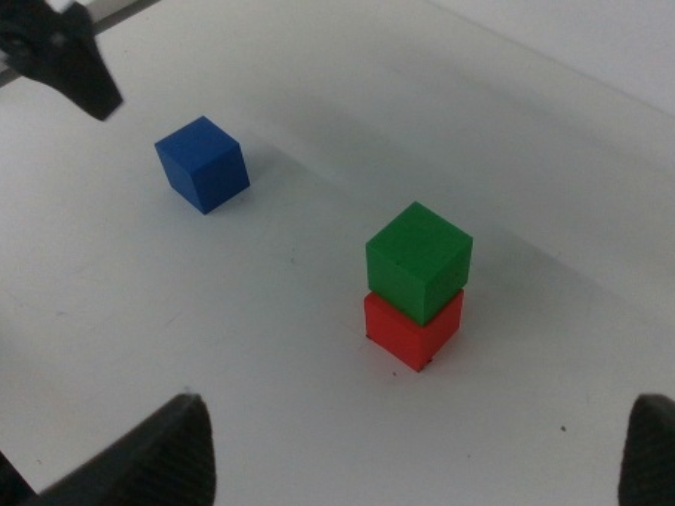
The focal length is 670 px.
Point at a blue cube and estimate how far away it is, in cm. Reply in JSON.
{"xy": [202, 162], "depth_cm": 53.8}
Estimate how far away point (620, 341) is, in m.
0.492
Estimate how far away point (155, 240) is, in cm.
55.5
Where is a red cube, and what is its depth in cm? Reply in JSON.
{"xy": [412, 331], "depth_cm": 44.1}
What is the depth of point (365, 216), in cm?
56.7
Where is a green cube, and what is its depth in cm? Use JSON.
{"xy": [420, 259], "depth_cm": 40.5}
